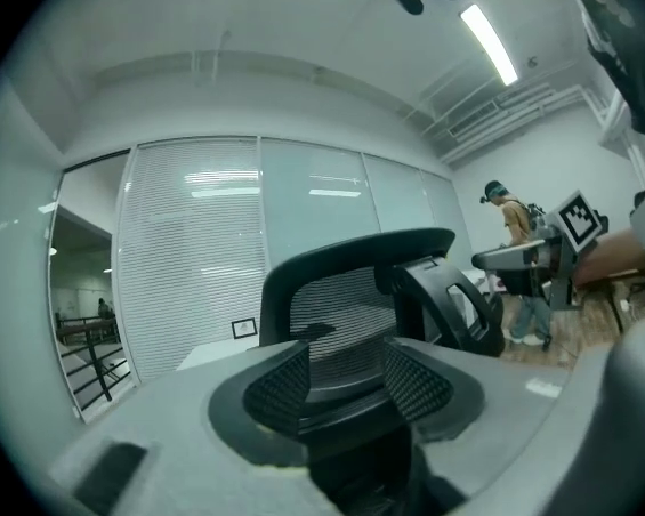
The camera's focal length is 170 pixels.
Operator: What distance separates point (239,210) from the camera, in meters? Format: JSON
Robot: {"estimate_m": 1.16}
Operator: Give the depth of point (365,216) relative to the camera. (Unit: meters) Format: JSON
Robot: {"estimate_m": 1.57}
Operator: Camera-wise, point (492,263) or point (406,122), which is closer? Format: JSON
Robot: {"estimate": "point (492,263)"}
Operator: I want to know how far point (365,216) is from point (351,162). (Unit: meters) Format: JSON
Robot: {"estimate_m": 0.60}
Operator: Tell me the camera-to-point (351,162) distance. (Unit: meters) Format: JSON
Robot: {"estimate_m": 1.61}
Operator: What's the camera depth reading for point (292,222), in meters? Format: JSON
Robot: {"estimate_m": 1.30}
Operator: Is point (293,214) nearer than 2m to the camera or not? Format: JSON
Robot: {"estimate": true}
